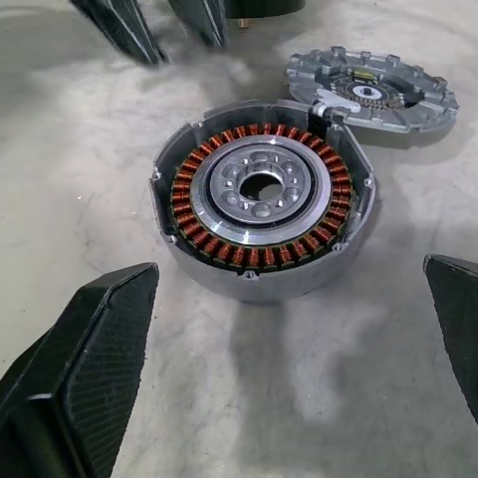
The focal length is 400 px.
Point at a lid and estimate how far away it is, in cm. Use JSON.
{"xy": [378, 92], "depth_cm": 22.2}
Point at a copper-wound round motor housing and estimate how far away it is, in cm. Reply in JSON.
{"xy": [264, 188], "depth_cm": 17.9}
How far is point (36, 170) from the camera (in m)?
0.220
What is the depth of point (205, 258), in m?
0.159
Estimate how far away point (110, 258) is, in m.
0.186
